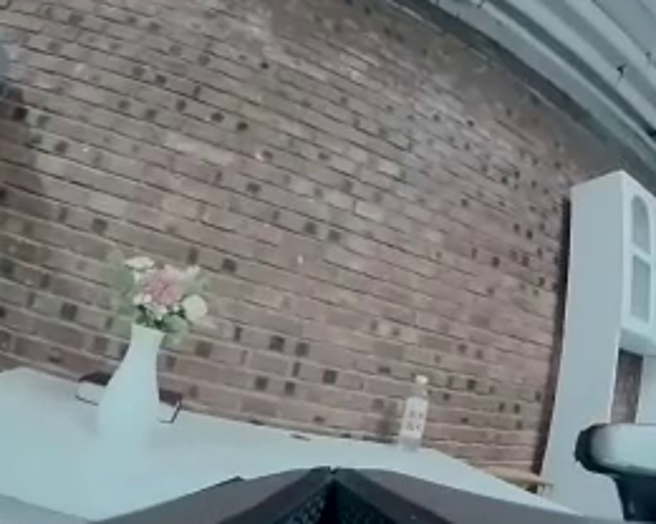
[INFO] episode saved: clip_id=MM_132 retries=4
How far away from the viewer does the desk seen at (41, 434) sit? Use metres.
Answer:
0.486 metres.
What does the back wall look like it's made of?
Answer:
It looks like brownish-red brick with some darker bricks mixed in.
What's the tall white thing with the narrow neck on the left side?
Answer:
a flower vase
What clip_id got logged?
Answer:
MM_132
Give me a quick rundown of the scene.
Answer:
A white tabletop sits in front of a brick wall, with a white vase of pink and white flowers on the left and a small clear bottle with a white label further right. A tall white cabinet stands at the right edge. The view is tilted, and part of the gripper shows at the bottom.
